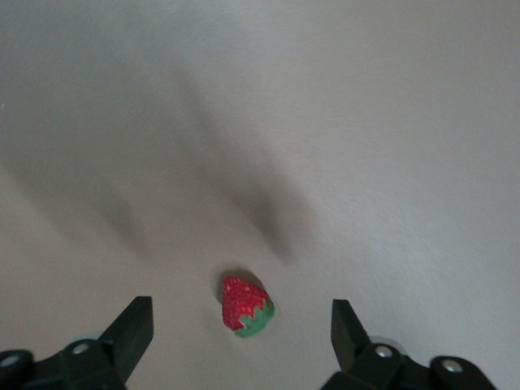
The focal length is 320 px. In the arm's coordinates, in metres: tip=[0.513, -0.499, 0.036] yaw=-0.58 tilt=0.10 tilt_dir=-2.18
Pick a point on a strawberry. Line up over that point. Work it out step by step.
Strawberry: at (245, 307)
Spot straight below the gripper: (245, 293)
Error right in the picture ~ 0.001 m
Error up in the picture ~ -0.007 m
Picture right, in the arm's axes = (cos(yaw), sin(yaw)) = (cos(-0.58), sin(-0.58)) = (0.836, -0.548)
Picture up, in the arm's axes = (-sin(yaw), cos(yaw)) = (0.548, 0.836)
Move = error right * picture right + error up * picture up = 0.001 * (0.836, -0.548) + (-0.007) * (0.548, 0.836) = (-0.003, -0.006) m
Goal = tip + move = (0.513, -0.499) + (-0.003, -0.006) = (0.510, -0.505) m
Distance to move = sqrt((-0.003)**2 + (-0.006)**2) = 0.007 m
Lined up before moving (within 0.02 m)? 0.007 < 0.02, so yes
